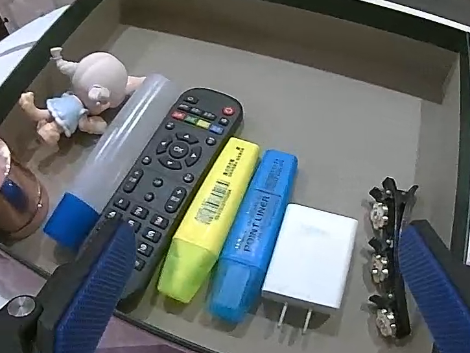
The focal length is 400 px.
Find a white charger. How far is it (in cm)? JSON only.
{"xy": [310, 266], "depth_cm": 18.8}
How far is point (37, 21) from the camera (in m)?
0.341
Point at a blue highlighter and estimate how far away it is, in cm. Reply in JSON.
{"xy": [248, 245], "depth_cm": 20.2}
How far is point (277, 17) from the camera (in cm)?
29.2
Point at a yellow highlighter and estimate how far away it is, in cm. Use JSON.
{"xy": [198, 239], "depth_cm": 20.1}
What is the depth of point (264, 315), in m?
0.194
